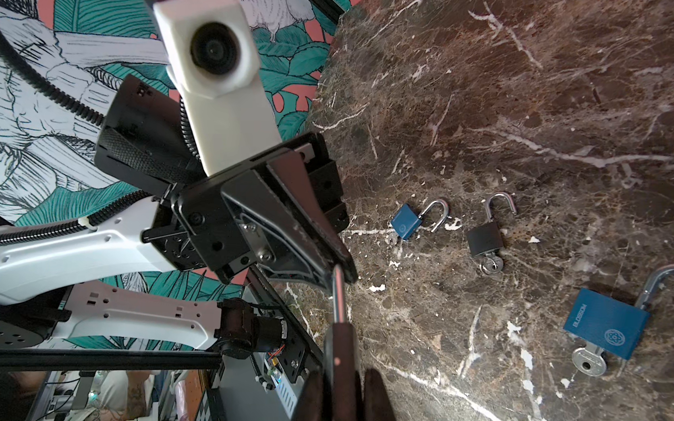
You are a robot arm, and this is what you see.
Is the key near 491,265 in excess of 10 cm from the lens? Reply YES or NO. YES.
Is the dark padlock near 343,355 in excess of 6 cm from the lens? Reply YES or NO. YES.
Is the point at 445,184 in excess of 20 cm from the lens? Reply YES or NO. YES.
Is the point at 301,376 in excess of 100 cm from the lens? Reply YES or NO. NO.
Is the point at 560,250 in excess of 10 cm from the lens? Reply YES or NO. YES.
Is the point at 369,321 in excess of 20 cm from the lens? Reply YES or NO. YES.
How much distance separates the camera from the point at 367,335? It's roughly 37.5 cm from the lens.
